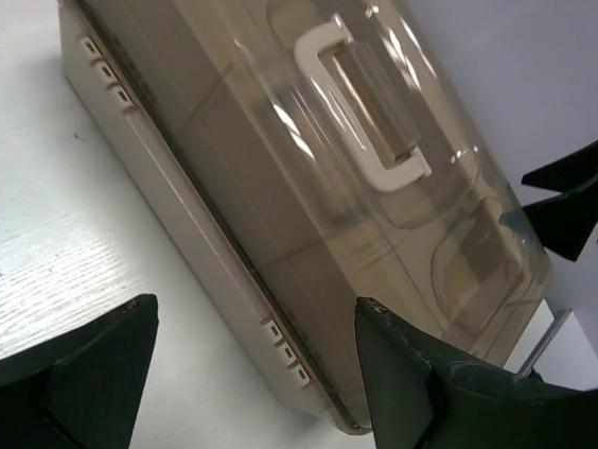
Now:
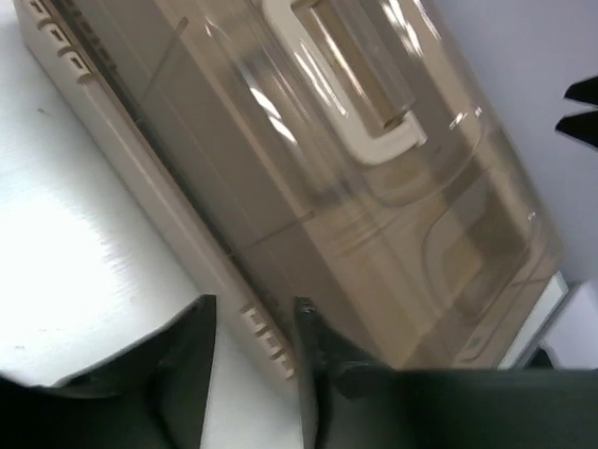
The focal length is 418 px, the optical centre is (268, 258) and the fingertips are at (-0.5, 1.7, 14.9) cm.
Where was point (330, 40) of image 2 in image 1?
[348, 82]
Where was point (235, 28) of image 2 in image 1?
[270, 67]
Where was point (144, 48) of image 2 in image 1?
[188, 87]
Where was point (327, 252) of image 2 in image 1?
[346, 267]
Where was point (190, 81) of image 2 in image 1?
[228, 113]
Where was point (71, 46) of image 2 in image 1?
[118, 81]
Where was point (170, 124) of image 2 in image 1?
[204, 151]
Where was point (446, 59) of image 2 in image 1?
[444, 98]
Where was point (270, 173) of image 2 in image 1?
[297, 195]
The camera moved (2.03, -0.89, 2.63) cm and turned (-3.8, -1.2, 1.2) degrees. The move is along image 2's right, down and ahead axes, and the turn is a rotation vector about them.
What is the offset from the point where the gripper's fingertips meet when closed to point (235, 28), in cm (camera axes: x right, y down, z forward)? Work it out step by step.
In image 1: (270, 67)
Lens distortion: small
With the camera's turn undone = (270, 67) rotated by (3.8, 1.2, -1.2) degrees = (275, 32)
Disparity in x = 275 - 235 = 40 px
Pixels from centre = 275 - 268 = 7 px
Depth = (focal length × move right - pixels from centre × move ahead) / disparity = (418 × 2.03 - 7 × 2.63) / 40 = (848.54 - 18.41) / 40 = 830.13 / 40 = 20.8 cm
Right of the camera ≈ -1.6 cm
Down from the camera ≈ -11.6 cm
From the fingertips = (right, down, depth) - fingertips = (-1.6, -11.6, 20.8) - (-0.5, 1.7, 14.9) = (-1.1, -13.3, 5.9) cm
Is that point where the fingertips would close? no
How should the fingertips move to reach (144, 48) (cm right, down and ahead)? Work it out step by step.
In image 1: (188, 87)
Lens distortion: small
With the camera's turn undone = (188, 87) rotated by (3.8, 1.2, -1.2) degrees = (191, 56)
Disparity in x = 191 - 144 = 47 px
Pixels from centre = 191 - 268 = -77 px
Depth = (focal length × move right - pixels from centre × move ahead) / disparity = (418 × 2.03 - (-77) × 2.63) / 47 = (848.54 - (-202.51)) / 47 = 1051.05 / 47 = 22.4 cm
Right of the camera ≈ -6.7 cm
Down from the camera ≈ -11.5 cm
From the fingertips = (right, down, depth) - fingertips = (-6.7, -11.5, 22.4) - (-0.5, 1.7, 14.9) = (-6.2, -13.2, 7.5) cm
Is that point where the fingertips would close? no
